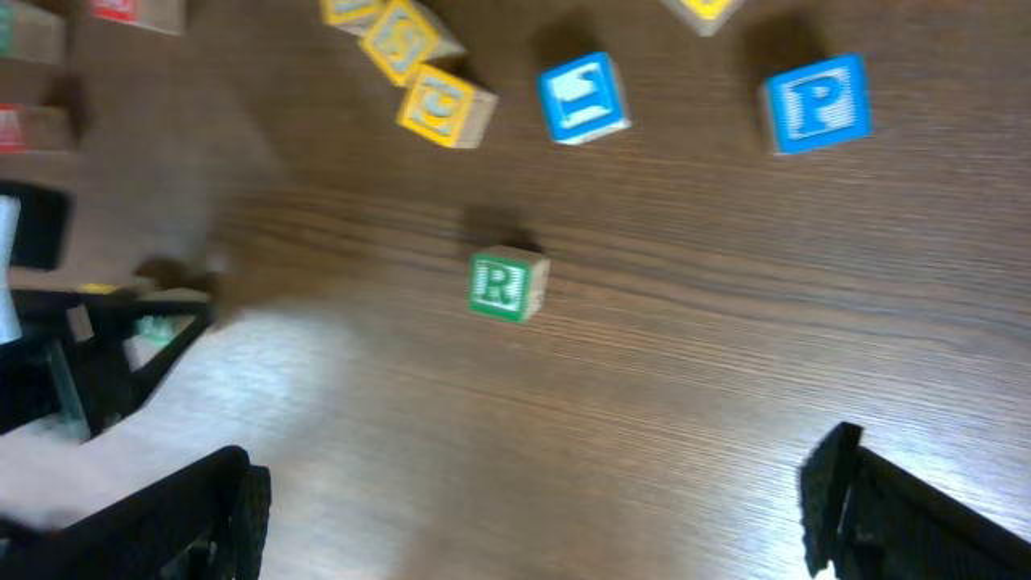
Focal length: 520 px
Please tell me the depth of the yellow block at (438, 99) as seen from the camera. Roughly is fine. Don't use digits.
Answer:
twenty-five centimetres
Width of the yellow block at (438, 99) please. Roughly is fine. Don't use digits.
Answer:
three centimetres
